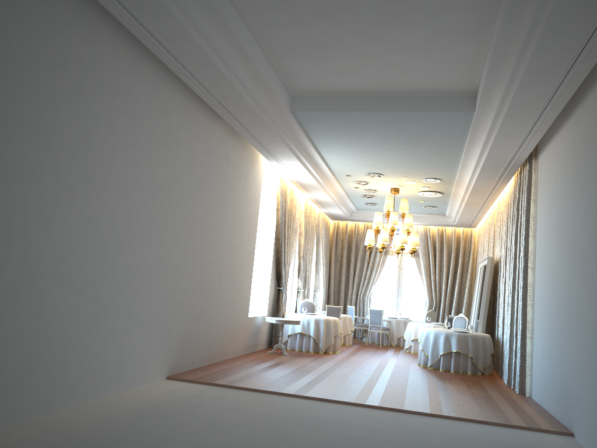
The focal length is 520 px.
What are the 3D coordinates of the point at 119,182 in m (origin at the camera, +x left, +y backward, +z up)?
(2.10, -6.07, 0.48)

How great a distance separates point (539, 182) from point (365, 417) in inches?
208

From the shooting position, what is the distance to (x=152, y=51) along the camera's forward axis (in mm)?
6163

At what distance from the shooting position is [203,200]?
8383 millimetres

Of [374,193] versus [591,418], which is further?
[374,193]

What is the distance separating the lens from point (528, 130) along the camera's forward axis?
7699 millimetres

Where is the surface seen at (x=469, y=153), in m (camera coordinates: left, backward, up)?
(-3.24, -9.77, 1.34)

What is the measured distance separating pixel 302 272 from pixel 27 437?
1075cm

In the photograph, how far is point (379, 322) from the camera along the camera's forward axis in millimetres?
15534

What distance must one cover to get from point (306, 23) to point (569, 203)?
422 centimetres

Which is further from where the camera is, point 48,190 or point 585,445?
point 585,445

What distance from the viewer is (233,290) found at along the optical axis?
32.6ft

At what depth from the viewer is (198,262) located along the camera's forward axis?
832 centimetres

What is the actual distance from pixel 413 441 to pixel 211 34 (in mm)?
4956

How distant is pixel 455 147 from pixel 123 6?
6506 mm

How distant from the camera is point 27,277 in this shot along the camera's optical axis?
4.73 metres

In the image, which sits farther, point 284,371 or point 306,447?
point 284,371

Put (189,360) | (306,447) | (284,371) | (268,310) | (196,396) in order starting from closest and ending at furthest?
(306,447) < (196,396) < (189,360) < (284,371) < (268,310)

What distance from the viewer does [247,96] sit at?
746 cm

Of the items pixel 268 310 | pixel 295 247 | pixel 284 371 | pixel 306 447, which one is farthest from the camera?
pixel 295 247

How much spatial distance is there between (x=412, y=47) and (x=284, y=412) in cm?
475

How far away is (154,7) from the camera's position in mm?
5167

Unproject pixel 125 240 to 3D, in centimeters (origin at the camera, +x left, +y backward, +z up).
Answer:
(209, -624, -19)
